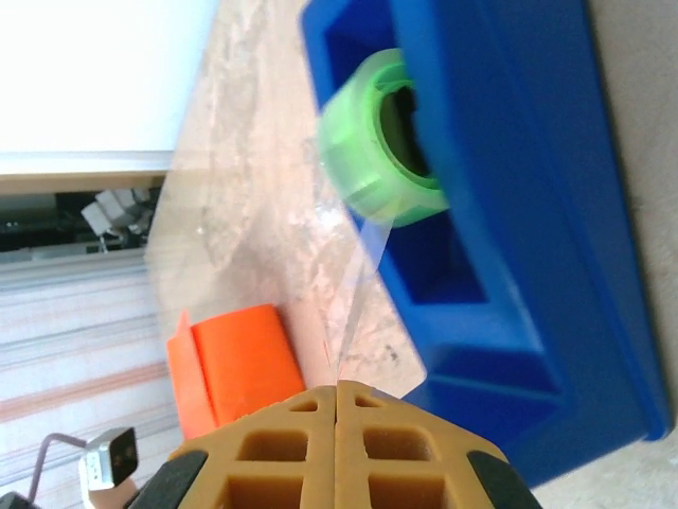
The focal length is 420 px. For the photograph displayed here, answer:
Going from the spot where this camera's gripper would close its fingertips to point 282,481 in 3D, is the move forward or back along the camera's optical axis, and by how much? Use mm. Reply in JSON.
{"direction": "back", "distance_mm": 34}

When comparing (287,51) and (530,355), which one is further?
(287,51)

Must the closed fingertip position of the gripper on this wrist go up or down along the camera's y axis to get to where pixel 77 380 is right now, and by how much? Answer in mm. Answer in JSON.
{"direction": "down", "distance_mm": 212}

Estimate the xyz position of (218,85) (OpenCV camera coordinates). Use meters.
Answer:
(-0.111, -0.157, 0.392)

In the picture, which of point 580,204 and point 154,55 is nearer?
point 580,204

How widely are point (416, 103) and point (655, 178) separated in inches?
2.87

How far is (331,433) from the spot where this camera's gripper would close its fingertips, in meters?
0.025

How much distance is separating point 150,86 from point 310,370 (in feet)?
1.369

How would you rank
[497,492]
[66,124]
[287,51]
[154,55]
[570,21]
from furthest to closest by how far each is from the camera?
[66,124]
[154,55]
[287,51]
[570,21]
[497,492]

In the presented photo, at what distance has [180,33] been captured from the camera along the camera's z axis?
1.478 feet

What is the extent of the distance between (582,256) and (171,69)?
0.521 metres

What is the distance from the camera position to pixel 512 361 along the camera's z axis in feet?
0.355

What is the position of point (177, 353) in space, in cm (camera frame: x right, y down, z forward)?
(-13.7, 8.7, 35.7)

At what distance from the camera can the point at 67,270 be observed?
2.752 ft

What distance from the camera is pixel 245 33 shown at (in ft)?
1.079

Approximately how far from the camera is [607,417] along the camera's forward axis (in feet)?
0.350

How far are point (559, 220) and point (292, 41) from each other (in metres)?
0.227

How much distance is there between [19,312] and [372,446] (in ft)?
3.064

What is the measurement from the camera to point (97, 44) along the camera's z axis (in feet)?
1.426

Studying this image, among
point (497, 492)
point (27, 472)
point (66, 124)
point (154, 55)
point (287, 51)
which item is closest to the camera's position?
point (497, 492)

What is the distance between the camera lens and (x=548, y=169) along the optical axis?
103mm

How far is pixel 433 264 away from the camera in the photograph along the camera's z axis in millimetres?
135

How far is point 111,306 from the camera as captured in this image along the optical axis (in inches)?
33.79

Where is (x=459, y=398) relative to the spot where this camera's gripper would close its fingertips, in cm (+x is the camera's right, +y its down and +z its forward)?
(3.5, 0.9, 2.8)

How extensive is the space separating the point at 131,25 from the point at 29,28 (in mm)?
90

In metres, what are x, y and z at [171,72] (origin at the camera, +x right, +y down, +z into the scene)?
(-0.201, -0.218, 0.504)

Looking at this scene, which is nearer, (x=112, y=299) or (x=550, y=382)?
(x=550, y=382)
